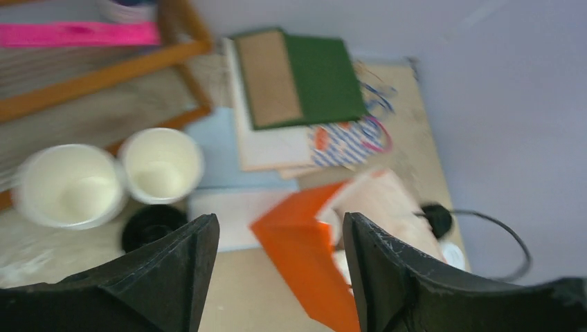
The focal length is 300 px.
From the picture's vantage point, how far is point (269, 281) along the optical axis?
53.3 cm

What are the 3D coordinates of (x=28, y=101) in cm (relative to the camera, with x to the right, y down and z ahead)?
(-28.5, -7.2, 31.2)

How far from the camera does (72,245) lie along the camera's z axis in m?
0.425

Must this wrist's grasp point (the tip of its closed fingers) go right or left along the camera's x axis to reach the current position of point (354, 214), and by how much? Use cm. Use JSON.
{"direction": "right", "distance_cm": 3.5}

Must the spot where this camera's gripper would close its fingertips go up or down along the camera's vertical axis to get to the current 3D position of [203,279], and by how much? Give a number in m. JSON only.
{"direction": "down", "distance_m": 0.022}

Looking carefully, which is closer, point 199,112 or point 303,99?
point 199,112

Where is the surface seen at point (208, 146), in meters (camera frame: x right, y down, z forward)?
(-0.162, -0.041, 0.539)

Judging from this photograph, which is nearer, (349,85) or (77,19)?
(77,19)

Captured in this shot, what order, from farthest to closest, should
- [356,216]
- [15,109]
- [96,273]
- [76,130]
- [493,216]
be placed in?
[493,216], [76,130], [15,109], [356,216], [96,273]

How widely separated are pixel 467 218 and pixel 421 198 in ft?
0.554

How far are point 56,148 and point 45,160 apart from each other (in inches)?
0.61

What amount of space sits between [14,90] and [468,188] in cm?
90.1

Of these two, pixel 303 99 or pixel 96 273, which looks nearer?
pixel 96 273

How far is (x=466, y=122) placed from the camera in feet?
2.541

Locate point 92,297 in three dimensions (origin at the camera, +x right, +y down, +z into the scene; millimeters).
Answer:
(-42, 26, 60)

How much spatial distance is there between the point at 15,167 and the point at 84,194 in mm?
202

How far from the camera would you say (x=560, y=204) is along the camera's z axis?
61.2 centimetres

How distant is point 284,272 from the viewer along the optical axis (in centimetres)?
51.1

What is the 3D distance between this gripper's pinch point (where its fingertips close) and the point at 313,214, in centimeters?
18.3

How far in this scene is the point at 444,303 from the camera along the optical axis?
55 mm

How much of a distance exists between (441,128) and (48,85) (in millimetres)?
854

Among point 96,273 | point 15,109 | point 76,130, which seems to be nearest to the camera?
point 96,273

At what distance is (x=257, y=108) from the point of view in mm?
570

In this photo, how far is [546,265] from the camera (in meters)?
0.645

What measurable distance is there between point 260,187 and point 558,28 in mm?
672

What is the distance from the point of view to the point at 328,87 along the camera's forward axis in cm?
63.7

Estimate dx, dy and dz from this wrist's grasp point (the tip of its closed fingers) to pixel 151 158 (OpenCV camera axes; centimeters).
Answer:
(-16.6, -3.7, 20.4)
